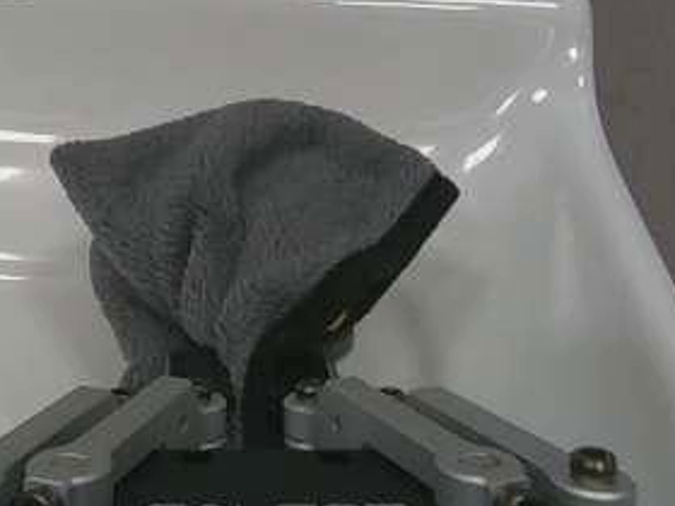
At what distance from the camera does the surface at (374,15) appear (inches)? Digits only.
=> 11.4
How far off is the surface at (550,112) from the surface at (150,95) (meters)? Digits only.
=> 0.119
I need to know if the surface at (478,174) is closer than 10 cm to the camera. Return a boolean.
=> False
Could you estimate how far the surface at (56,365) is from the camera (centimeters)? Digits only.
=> 25.1
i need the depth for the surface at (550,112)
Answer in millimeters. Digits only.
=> 282
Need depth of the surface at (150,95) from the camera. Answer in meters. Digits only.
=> 0.284
